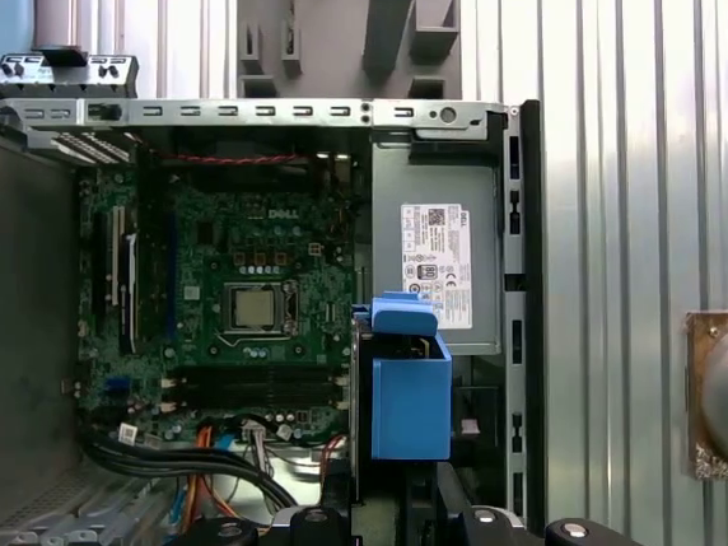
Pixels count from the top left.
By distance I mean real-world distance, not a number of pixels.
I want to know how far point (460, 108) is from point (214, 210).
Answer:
9.6in
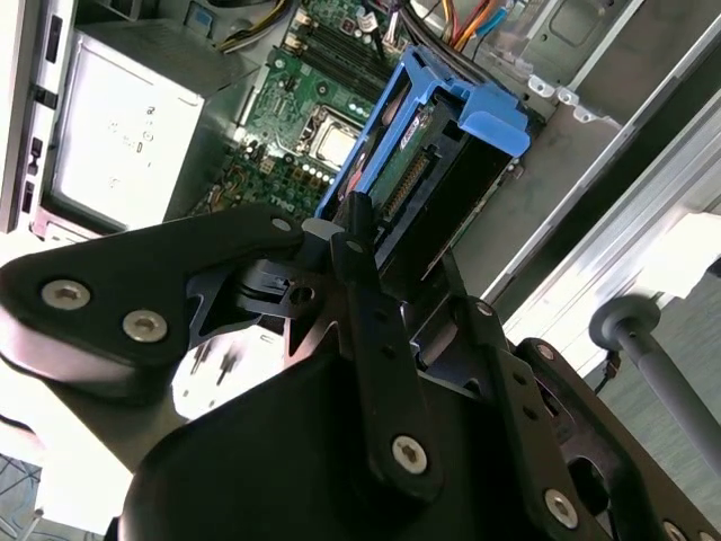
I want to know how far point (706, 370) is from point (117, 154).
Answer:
81.1in
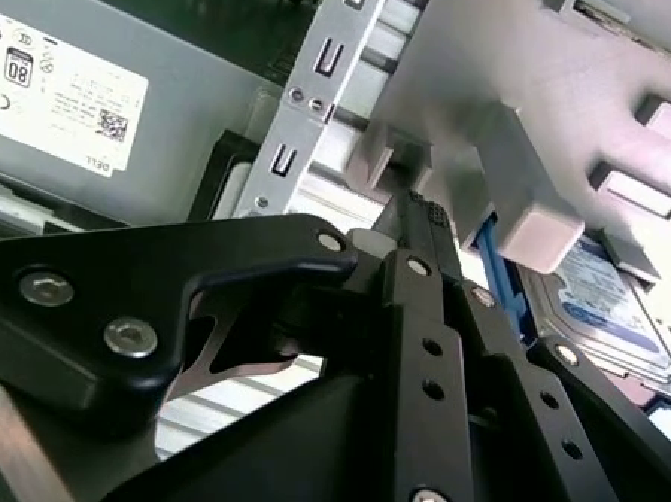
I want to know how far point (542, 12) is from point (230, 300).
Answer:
11.6in
